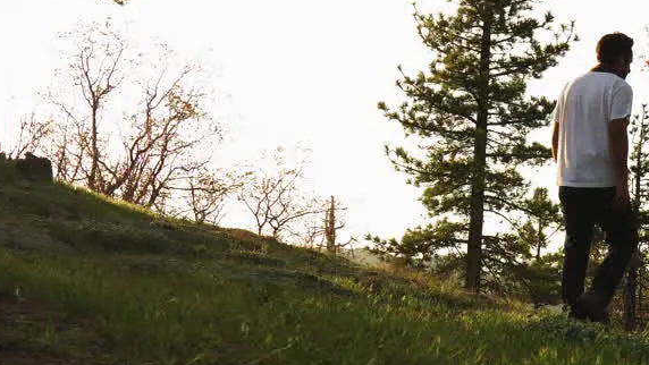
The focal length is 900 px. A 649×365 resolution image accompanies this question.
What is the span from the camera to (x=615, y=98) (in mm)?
6717

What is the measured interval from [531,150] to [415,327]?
2330 cm

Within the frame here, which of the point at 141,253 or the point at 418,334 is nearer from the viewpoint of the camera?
the point at 418,334

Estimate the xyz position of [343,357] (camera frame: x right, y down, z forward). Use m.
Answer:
(0.09, 0.85, 4.37)

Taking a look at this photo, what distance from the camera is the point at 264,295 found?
6.39 metres

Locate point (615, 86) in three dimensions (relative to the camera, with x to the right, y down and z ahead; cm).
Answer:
(225, -75, 677)

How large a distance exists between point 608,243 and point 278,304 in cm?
290

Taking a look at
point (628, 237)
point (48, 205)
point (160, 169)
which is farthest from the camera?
point (160, 169)

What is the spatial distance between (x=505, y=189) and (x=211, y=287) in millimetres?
21962

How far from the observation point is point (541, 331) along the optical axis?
5.78m

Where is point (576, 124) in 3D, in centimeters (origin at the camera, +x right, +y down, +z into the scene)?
(199, -47, 695)

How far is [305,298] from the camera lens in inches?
255

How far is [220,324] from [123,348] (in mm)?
630

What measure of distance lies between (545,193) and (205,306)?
2354cm

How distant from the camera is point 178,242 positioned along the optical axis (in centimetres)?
1337

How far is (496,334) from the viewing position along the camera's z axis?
5419mm

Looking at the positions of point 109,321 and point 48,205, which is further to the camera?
point 48,205

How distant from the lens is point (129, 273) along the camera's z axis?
25.6 feet

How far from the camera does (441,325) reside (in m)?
5.66

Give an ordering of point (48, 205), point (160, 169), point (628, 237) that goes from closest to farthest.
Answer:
point (628, 237)
point (48, 205)
point (160, 169)

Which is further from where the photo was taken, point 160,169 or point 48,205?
point 160,169

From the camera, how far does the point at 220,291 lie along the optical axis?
21.3ft

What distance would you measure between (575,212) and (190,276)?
11.0 feet
